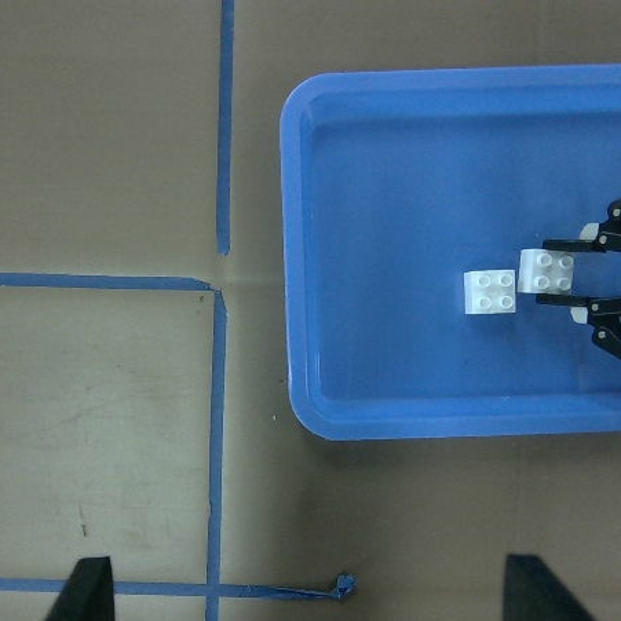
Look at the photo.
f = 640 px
Estimate the block at pixel (489, 289)'s real width, not how big it looks in the image. In cm, please.

3.6 cm

